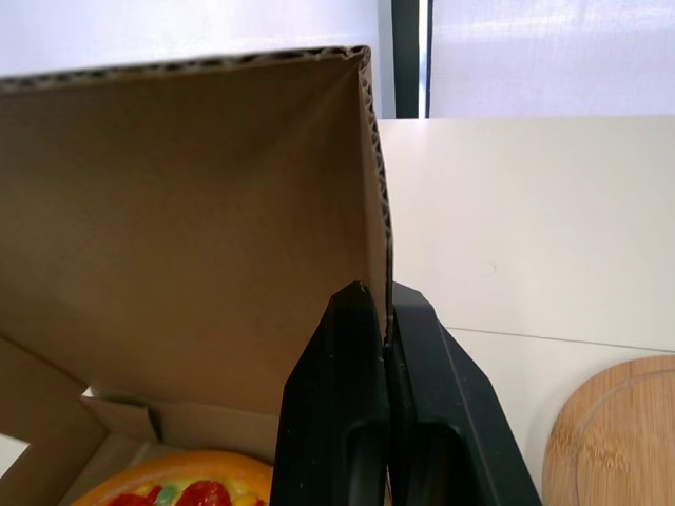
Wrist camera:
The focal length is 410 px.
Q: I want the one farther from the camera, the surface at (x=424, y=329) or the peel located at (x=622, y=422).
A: The peel located at (x=622, y=422).
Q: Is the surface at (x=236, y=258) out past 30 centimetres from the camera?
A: No.
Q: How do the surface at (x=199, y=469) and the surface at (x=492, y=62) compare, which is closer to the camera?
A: The surface at (x=199, y=469).
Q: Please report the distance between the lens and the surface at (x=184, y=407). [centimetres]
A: Around 22.8 centimetres.
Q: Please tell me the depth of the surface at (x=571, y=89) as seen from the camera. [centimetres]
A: Around 71.7 centimetres.
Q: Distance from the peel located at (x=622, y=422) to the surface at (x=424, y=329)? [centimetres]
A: Around 22.4 centimetres.
